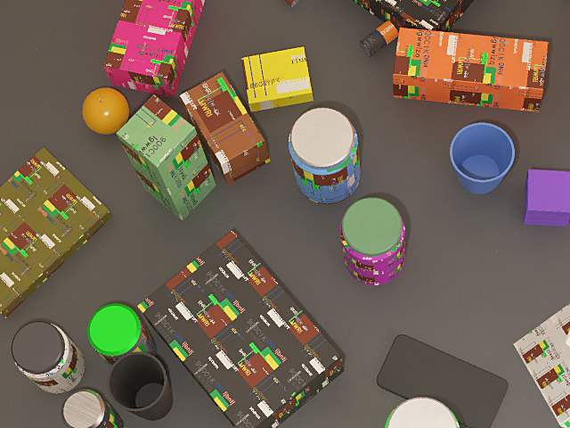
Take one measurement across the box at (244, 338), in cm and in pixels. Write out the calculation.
True span ≈ 22.8 cm
Edges: (186, 267), (300, 407)
Span in the image = sqrt((300 - 186)^2 + (407 - 267)^2) = 181 px
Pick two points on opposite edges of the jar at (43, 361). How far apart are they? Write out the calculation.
True span ≈ 6.8 cm
Edges: (28, 376), (68, 337)
Span in the image = sqrt((68 - 28)^2 + (376 - 337)^2) = 56 px
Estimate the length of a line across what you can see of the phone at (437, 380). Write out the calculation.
True span ≈ 15.4 cm
Edges: (386, 358), (498, 408)
Span in the image = sqrt((498 - 386)^2 + (408 - 358)^2) = 123 px
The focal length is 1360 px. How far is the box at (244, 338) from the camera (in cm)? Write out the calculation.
Distance = focal length * true span / span in the image = 1360 * 22.8 / 181 = 171.3 cm
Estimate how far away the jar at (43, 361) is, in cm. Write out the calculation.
Distance = focal length * true span / span in the image = 1360 * 6.8 / 56 = 165.1 cm
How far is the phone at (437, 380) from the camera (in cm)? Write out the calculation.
Distance = focal length * true span / span in the image = 1360 * 15.4 / 123 = 170.3 cm
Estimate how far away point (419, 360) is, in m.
1.735
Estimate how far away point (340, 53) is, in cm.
190.0
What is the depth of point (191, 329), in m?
1.696
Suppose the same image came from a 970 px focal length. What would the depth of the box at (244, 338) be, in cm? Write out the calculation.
Distance = focal length * true span / span in the image = 970 * 22.8 / 181 = 122.2 cm
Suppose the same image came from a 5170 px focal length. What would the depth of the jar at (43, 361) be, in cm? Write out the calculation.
Distance = focal length * true span / span in the image = 5170 * 6.8 / 56 = 627.8 cm
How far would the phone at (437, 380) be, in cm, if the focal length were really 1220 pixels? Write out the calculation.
Distance = focal length * true span / span in the image = 1220 * 15.4 / 123 = 152.7 cm
